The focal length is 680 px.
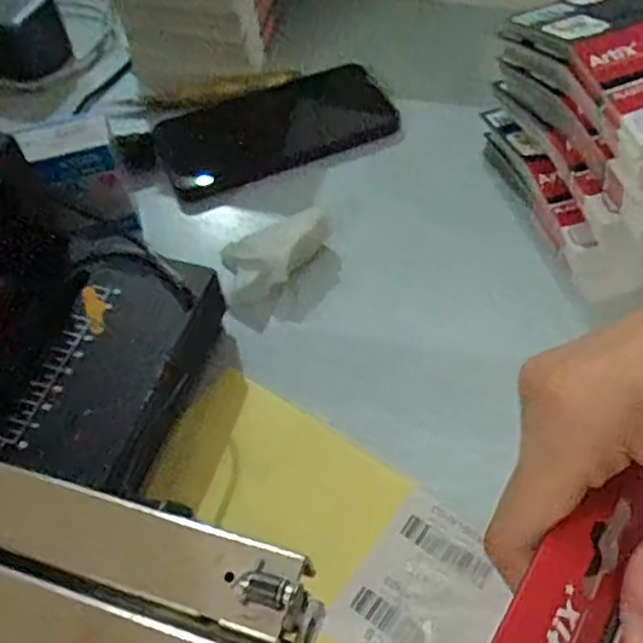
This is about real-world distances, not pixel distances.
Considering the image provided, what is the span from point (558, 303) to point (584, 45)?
13.6cm

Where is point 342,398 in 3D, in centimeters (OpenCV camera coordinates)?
(1.1, 4.1, 36.7)

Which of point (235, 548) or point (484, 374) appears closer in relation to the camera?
point (235, 548)

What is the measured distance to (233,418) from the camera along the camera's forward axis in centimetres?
35.8

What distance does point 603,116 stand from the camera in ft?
1.093

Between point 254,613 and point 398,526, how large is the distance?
0.456 feet

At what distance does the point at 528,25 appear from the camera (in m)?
0.368

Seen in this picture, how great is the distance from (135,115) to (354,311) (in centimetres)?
23.6

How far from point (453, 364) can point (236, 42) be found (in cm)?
30.0

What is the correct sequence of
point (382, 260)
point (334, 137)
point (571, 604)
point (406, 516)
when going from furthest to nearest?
point (334, 137) → point (382, 260) → point (406, 516) → point (571, 604)

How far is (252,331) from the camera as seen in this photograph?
1.276ft

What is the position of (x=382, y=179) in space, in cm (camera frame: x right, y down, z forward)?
(4.1, -9.5, 45.3)

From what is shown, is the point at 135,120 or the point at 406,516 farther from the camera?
the point at 135,120

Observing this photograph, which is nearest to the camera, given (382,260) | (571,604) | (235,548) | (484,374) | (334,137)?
(571,604)

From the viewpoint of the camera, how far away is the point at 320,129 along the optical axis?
18.79 inches

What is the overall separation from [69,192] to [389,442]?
0.231 m

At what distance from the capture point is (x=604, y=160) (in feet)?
1.129

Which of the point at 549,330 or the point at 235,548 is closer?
the point at 235,548

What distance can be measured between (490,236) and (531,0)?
0.834 feet

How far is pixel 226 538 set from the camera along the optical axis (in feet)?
0.682

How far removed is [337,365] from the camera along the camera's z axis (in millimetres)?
378

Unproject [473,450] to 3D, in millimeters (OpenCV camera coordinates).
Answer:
(76, 64, 340)

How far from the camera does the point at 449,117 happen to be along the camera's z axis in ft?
1.565
